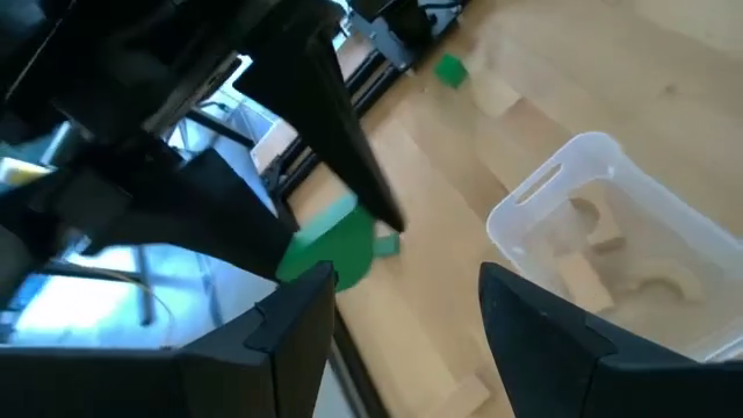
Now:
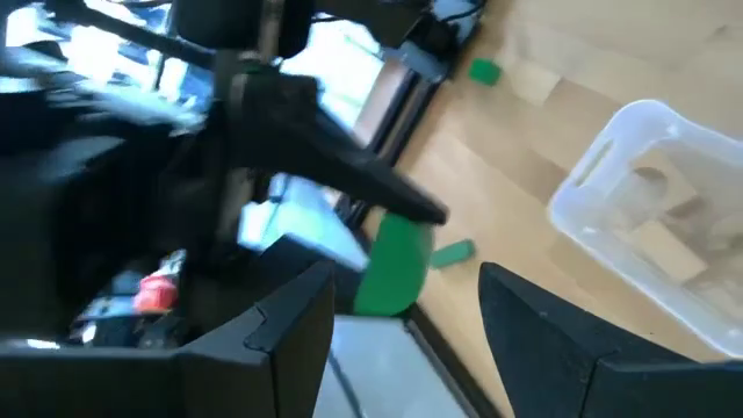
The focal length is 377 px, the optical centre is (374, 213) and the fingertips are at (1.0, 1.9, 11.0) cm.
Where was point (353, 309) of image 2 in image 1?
[276, 273]
